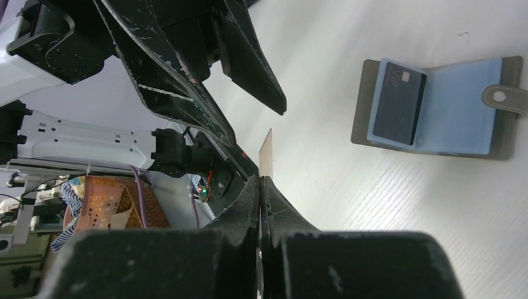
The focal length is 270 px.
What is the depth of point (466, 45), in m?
0.296
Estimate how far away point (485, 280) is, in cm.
25.3
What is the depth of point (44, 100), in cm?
65.5
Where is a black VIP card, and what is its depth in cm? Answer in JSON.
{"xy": [404, 80], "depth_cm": 30.5}
